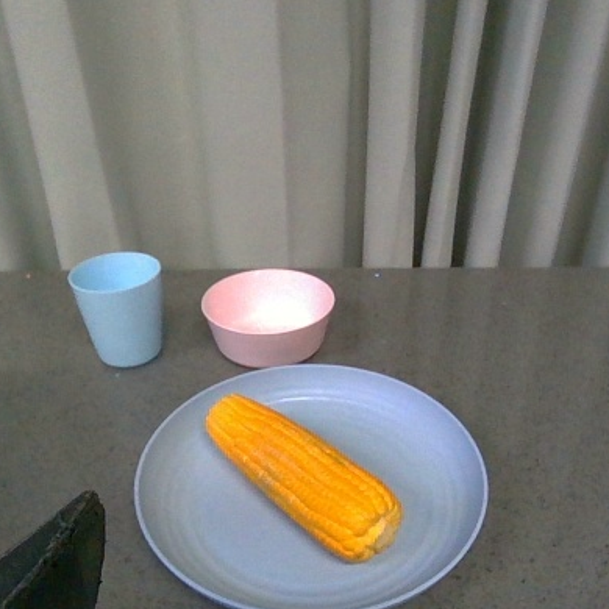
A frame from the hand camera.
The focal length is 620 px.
Q1. Is the cup too wide to fit between the fingers when they open to 6 in? (Y/N)
A1. N

Q2. Is the cup sitting left or right of the bowl located at (267, 313) in the photo?
A2. left

Q3. In screen terms, is the plate located at (211, 527) up or down from the cup?
A3. down

